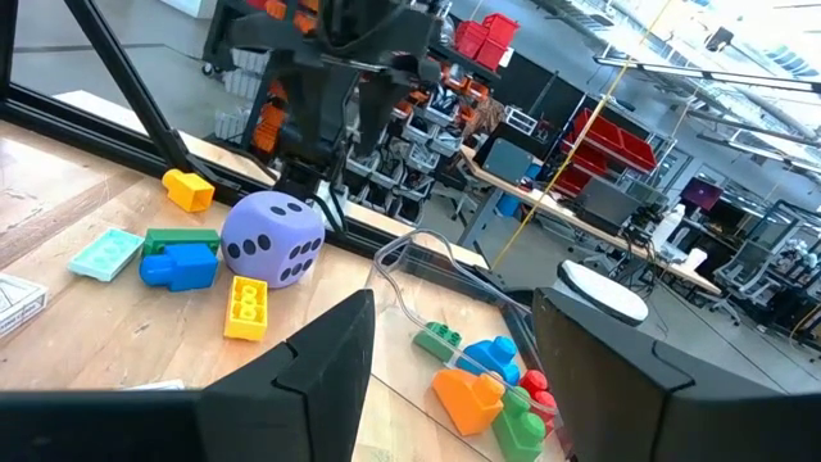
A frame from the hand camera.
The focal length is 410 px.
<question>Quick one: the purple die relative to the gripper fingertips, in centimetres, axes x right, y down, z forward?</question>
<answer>(-15.1, -2.2, 30.3)</answer>
